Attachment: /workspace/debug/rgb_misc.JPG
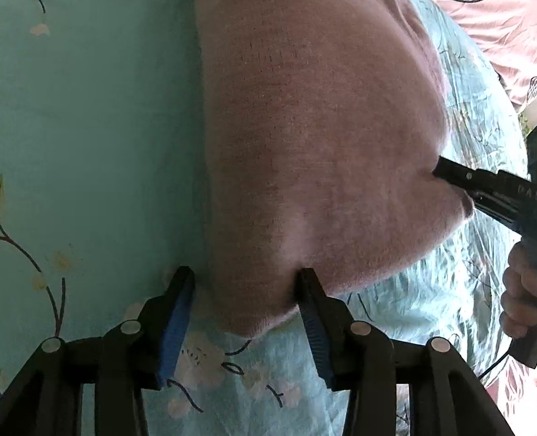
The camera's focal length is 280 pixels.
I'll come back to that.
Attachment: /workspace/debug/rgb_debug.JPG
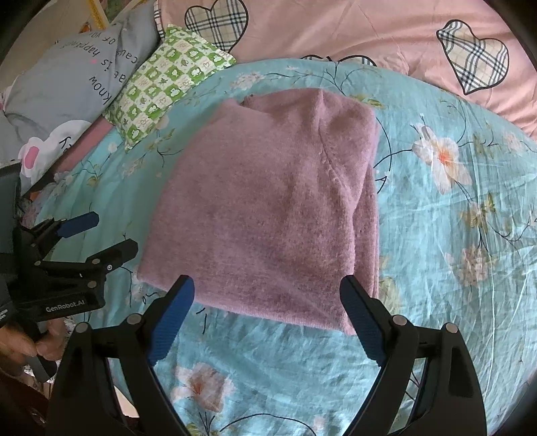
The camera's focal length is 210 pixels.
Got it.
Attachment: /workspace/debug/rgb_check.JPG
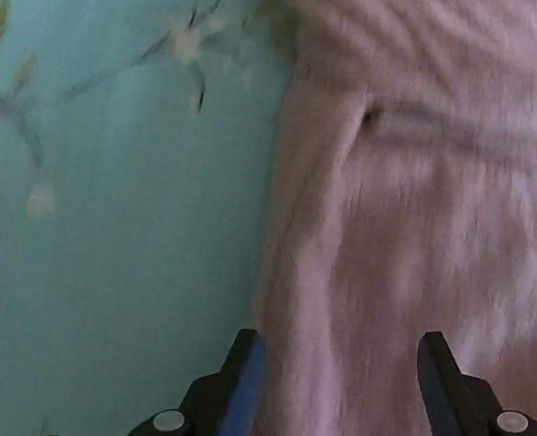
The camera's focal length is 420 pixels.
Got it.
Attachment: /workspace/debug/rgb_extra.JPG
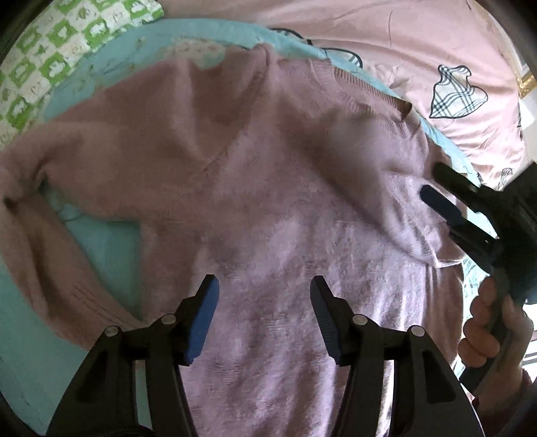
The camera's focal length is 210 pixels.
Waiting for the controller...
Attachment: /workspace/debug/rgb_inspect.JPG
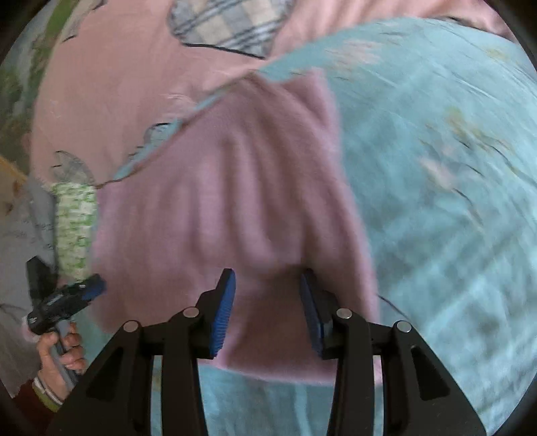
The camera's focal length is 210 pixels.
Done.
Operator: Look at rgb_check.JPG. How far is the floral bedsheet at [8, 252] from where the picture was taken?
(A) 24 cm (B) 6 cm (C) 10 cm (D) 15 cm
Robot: (D)
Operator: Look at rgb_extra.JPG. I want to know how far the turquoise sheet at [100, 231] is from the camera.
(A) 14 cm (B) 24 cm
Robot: (A)
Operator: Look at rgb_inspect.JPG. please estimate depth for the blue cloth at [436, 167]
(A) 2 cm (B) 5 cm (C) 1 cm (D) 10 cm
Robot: (D)
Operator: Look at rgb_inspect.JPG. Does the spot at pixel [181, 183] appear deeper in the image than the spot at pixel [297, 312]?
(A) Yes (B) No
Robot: (A)
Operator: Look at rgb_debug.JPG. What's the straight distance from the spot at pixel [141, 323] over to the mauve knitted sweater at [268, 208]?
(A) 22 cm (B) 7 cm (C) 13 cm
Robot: (C)
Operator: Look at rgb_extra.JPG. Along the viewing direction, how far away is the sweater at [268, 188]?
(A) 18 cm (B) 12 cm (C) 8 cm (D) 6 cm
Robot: (A)
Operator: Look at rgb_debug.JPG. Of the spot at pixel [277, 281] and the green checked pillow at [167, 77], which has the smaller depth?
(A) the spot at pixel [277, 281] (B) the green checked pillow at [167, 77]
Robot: (A)
